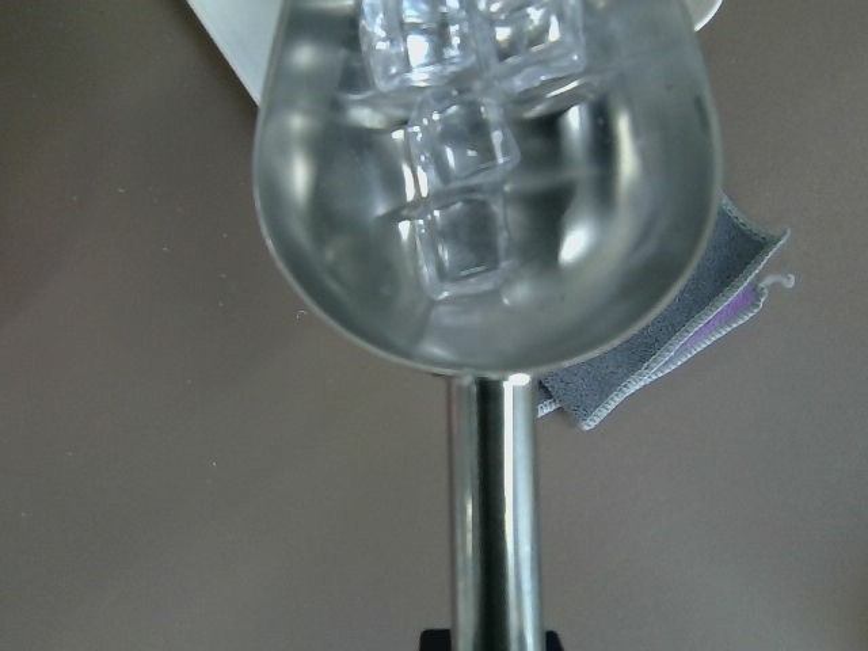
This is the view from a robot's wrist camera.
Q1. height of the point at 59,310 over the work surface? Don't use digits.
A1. Zero millimetres.

